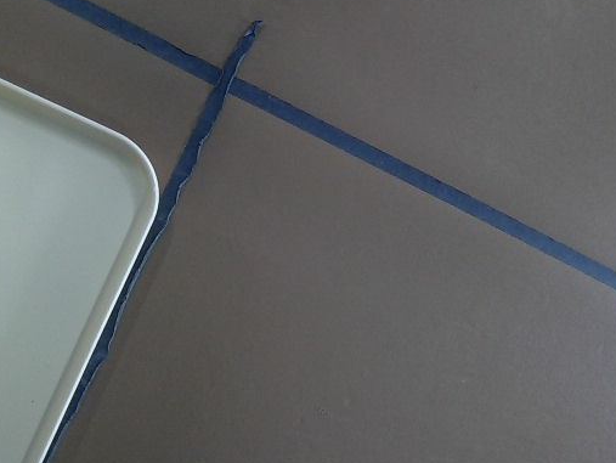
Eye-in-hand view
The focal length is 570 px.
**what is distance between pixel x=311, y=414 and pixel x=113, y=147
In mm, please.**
About 185 millimeters.

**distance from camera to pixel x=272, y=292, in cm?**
It's 31.9 centimeters away.

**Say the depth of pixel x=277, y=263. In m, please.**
The camera is 0.320 meters from pixel x=277, y=263.

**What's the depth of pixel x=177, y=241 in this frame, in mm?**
Depth: 309 millimeters.

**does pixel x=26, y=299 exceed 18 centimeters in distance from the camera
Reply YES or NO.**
YES.

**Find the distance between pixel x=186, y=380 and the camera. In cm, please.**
It's about 30.8 centimeters away.

